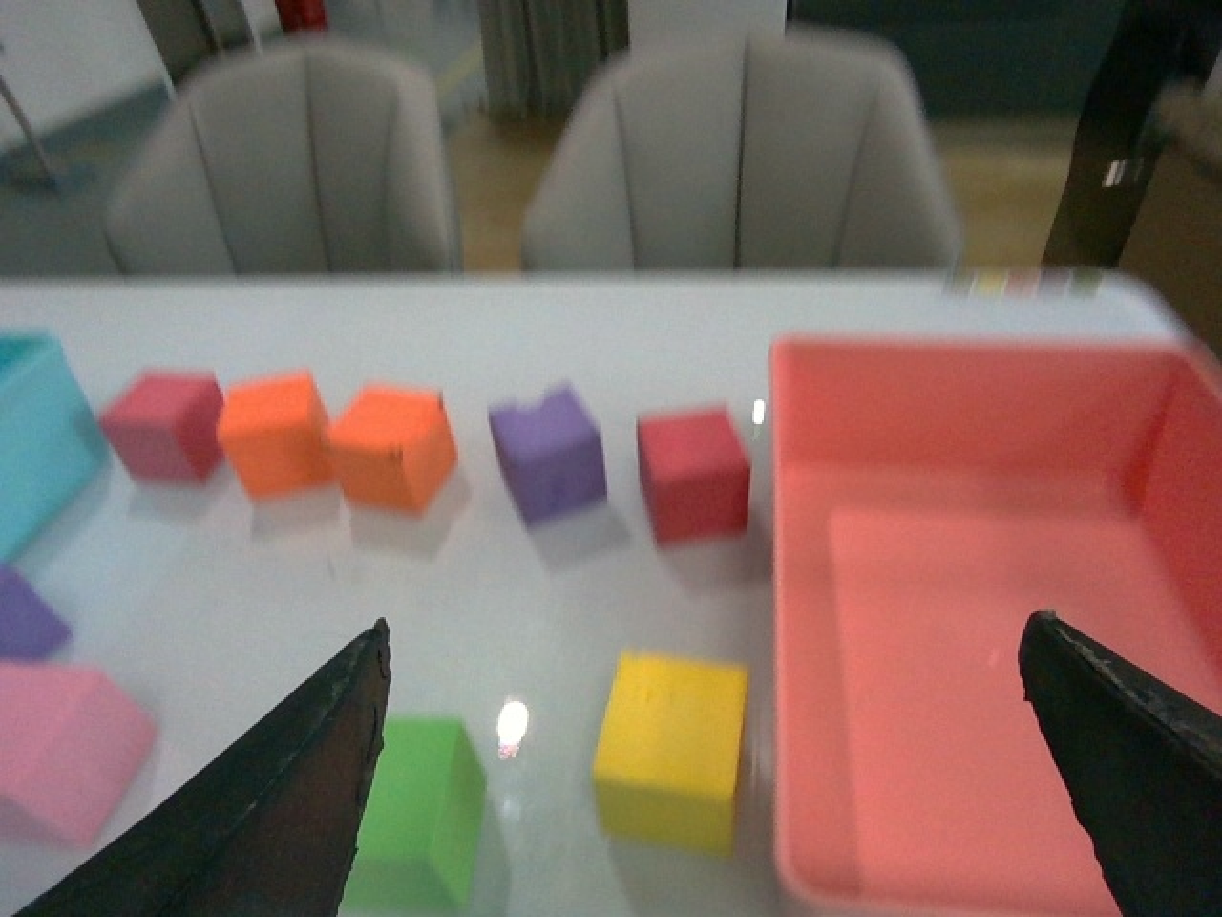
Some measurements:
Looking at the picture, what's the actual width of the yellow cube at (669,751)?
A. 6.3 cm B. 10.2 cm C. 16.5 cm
A.
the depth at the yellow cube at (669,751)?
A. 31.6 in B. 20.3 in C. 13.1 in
C.
